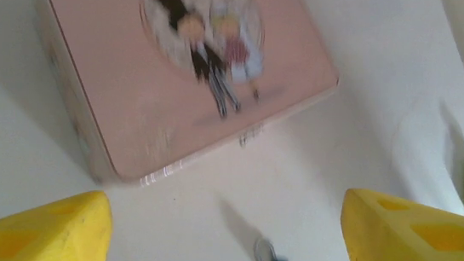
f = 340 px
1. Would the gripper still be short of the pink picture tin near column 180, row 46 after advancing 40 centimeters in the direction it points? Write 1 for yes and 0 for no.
0
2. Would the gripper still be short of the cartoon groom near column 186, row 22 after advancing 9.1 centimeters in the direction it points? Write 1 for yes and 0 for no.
1
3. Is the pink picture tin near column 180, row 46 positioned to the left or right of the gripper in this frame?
left
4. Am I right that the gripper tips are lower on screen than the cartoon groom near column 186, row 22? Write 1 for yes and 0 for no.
1
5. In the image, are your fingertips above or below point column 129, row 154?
below
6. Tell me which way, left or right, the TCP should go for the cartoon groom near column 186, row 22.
left
